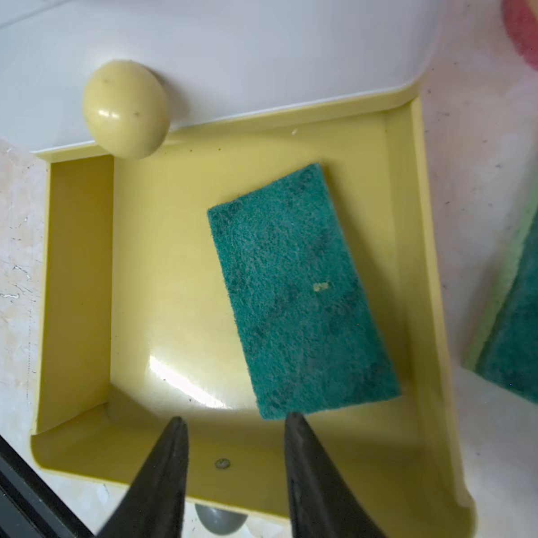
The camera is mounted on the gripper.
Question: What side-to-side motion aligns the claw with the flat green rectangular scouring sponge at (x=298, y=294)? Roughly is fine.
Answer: Right: 3cm

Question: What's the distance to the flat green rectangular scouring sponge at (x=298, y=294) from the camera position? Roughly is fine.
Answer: 16cm

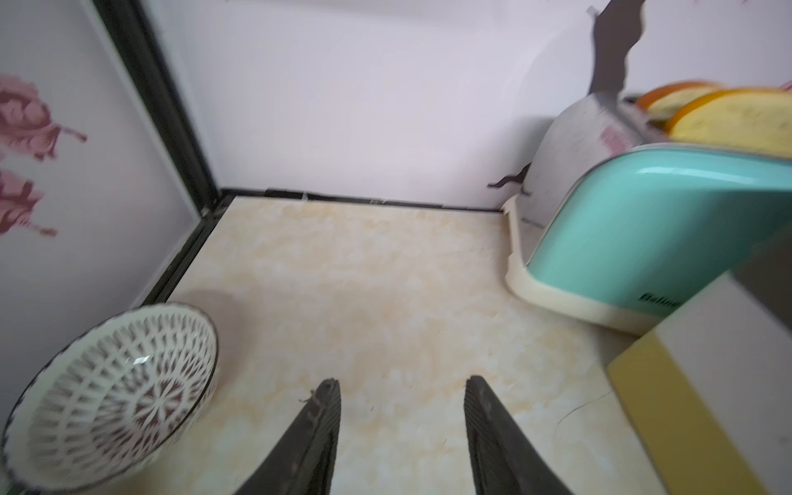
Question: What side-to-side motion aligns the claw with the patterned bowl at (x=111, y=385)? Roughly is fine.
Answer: Left: 23cm

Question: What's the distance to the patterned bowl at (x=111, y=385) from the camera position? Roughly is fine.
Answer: 22cm

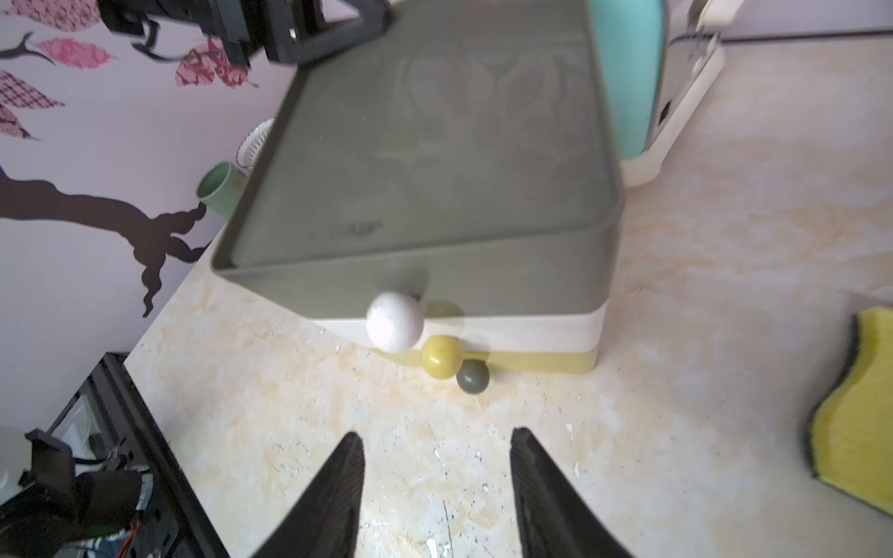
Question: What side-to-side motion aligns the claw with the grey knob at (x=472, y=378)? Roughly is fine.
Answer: Right: 3cm

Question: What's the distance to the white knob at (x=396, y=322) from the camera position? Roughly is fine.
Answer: 14cm

